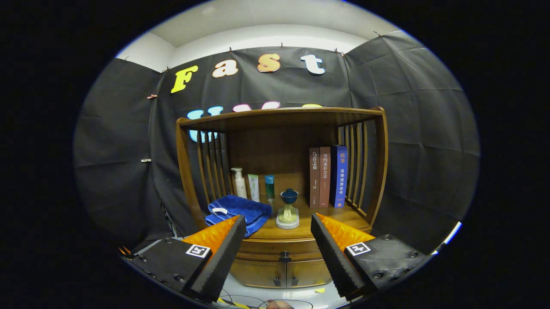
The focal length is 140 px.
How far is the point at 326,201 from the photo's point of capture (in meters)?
0.50

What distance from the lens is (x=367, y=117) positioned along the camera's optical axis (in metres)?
0.33

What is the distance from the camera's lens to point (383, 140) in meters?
0.28

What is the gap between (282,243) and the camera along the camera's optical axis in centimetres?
30.2

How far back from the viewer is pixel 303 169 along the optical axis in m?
0.65

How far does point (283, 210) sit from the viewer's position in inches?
17.91

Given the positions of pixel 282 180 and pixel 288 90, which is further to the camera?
pixel 288 90

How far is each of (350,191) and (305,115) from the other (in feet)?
1.26

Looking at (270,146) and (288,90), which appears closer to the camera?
(270,146)

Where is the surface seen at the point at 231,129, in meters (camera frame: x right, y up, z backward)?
(-0.188, 0.141, -0.535)

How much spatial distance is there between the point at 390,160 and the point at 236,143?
93.7cm

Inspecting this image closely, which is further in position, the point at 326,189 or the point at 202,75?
the point at 202,75

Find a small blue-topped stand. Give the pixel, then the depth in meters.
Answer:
(288, 209), 0.417 meters

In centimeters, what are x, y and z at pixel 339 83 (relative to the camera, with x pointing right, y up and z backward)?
(56.1, 80.3, -101.5)

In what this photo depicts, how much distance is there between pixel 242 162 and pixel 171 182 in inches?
33.95

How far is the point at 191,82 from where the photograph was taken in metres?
0.91

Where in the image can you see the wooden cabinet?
(283, 262)

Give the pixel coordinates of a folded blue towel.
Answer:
(236, 212)

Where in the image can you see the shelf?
(279, 116)

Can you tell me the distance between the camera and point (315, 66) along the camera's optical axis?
993mm

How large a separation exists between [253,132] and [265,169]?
0.21 meters
